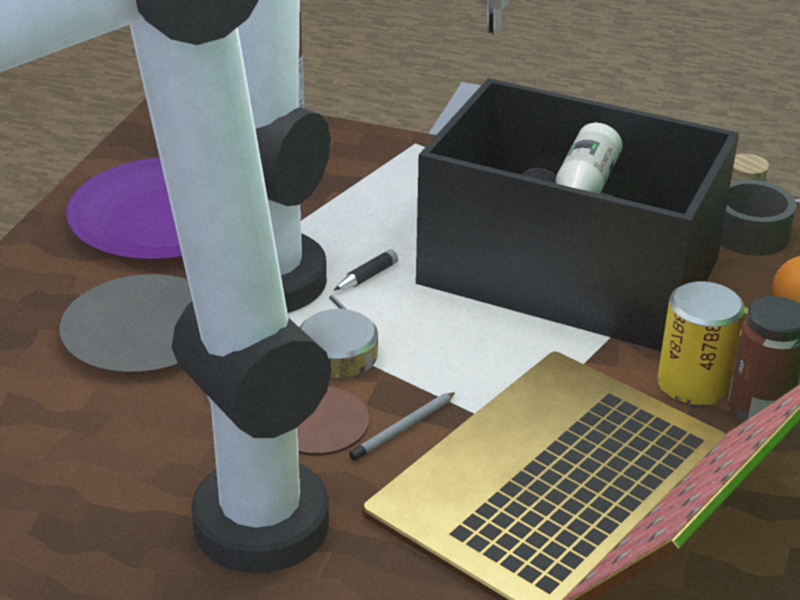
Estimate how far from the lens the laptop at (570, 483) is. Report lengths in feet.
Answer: Roughly 4.4 feet
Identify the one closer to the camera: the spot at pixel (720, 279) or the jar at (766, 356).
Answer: The jar at (766, 356)
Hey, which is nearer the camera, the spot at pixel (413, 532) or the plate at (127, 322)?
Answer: The spot at pixel (413, 532)
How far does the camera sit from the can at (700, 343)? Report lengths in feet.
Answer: Roughly 4.6 feet
